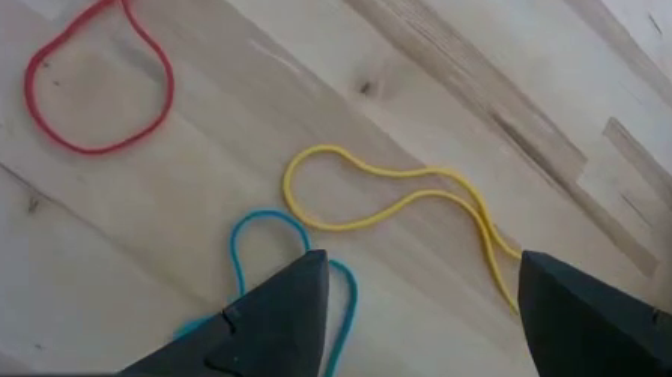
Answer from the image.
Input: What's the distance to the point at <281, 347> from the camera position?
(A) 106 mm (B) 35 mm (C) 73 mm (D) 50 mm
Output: C
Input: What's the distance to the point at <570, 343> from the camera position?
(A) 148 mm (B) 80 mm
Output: B
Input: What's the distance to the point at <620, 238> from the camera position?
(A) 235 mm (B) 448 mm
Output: A
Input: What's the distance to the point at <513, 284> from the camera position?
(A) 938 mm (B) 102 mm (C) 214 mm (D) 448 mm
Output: C
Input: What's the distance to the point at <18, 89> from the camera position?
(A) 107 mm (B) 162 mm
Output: B
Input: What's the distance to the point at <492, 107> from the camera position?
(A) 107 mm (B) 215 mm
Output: B
